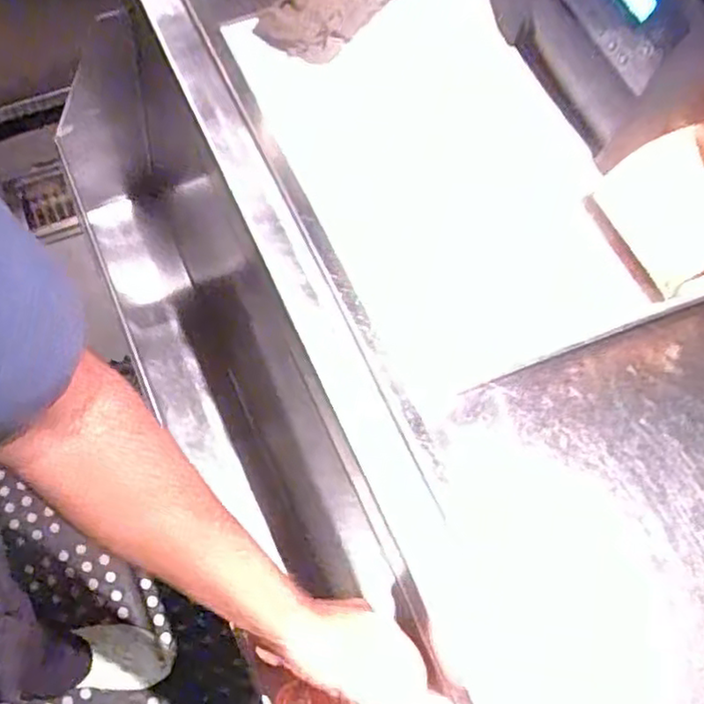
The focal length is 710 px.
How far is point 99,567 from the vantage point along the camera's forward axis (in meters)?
1.184

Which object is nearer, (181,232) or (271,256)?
(271,256)

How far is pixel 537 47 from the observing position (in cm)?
69.8

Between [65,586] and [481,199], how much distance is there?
940 millimetres

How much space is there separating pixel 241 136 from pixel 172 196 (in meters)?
0.366

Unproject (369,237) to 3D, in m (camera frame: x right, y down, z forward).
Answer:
(0.007, -0.128, 0.859)

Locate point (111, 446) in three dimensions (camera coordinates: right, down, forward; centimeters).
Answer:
(-13.9, 5.4, 38.0)

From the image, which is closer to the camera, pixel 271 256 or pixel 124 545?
pixel 124 545

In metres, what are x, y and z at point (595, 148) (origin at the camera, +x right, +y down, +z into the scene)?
(0.189, -0.164, 0.667)

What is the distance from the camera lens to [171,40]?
0.692 meters

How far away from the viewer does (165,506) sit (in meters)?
0.403

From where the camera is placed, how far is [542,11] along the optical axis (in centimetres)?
67.9

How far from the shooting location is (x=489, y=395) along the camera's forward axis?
0.600 metres

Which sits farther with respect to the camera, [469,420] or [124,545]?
[469,420]

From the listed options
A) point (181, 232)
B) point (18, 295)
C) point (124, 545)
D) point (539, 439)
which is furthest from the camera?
point (181, 232)

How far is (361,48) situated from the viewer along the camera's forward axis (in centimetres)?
70.8

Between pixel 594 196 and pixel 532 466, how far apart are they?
9.14 inches

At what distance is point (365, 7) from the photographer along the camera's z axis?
27.17 inches

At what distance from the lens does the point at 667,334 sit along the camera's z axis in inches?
25.29

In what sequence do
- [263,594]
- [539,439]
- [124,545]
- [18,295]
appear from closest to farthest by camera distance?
[18,295] < [124,545] < [263,594] < [539,439]

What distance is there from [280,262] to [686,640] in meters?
0.413

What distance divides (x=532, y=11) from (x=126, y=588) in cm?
103.5

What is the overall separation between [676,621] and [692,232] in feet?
0.936
